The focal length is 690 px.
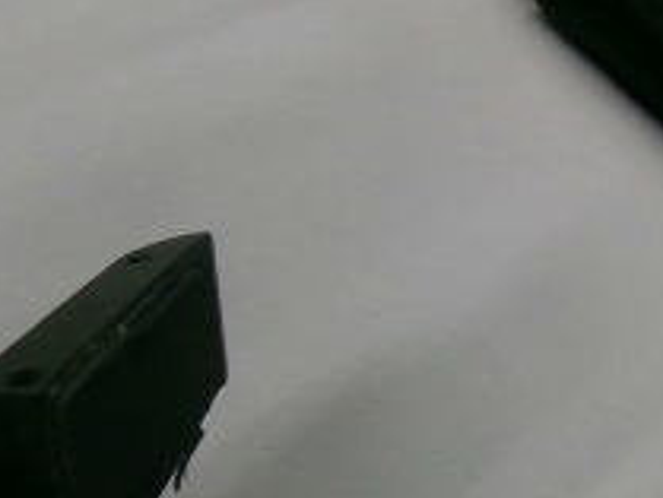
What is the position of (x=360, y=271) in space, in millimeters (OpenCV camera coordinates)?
(7, 5, 148)

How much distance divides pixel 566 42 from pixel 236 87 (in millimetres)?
92

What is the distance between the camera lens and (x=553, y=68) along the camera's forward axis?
181 mm

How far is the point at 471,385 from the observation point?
0.13 metres

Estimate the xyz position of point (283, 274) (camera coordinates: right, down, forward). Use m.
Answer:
(-0.009, 0.005, 0.147)

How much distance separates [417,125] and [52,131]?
0.277 ft

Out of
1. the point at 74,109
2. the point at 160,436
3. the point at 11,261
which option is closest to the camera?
the point at 160,436

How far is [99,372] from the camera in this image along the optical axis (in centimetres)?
7.1

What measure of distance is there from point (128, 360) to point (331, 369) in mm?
65

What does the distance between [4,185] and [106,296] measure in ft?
0.30

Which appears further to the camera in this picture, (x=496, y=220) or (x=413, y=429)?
(x=496, y=220)

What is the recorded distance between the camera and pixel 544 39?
0.613ft

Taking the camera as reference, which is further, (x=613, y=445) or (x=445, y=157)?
(x=445, y=157)

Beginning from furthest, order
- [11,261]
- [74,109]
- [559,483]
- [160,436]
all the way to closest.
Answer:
1. [74,109]
2. [11,261]
3. [559,483]
4. [160,436]

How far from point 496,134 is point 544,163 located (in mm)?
14

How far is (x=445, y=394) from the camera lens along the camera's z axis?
13.3cm

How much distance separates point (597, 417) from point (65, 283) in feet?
0.36

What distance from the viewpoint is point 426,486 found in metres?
0.12

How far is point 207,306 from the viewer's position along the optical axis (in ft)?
0.30

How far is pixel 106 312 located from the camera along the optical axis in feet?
0.25

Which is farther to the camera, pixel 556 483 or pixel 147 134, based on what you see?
pixel 147 134

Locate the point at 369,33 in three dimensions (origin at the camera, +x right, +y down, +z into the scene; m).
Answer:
(0.011, -0.059, 0.187)

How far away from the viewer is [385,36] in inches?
7.34
